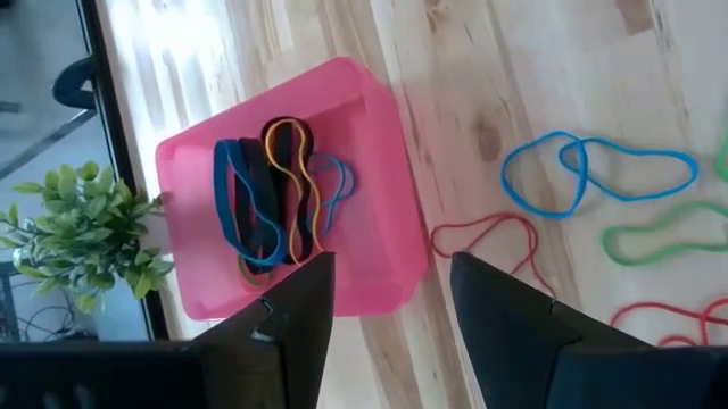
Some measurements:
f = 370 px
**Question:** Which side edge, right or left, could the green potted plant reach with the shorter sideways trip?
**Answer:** left

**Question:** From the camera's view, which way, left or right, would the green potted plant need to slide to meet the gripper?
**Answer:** right

